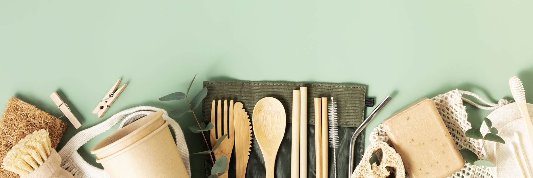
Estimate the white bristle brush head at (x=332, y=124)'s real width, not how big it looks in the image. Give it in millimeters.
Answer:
11mm
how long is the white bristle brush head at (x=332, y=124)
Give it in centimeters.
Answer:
6.7cm
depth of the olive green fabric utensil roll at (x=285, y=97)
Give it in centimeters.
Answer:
37.6cm
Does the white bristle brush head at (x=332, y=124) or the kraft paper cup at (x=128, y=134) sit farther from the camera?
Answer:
The white bristle brush head
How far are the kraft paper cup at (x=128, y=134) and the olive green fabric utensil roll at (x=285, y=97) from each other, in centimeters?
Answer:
19.3cm
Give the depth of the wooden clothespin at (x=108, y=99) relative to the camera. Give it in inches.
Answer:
14.7in
